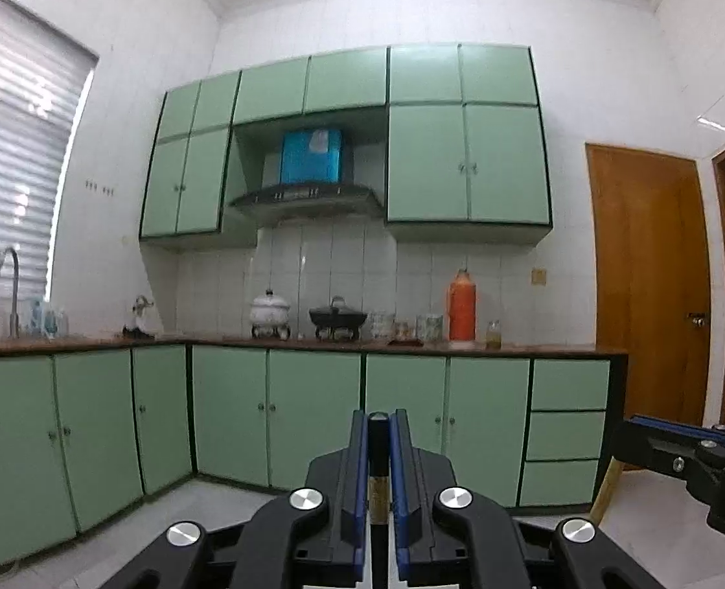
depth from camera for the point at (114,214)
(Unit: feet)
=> About 6.5 feet
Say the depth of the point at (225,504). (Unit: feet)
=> About 5.4 feet
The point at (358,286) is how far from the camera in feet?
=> About 7.6 feet
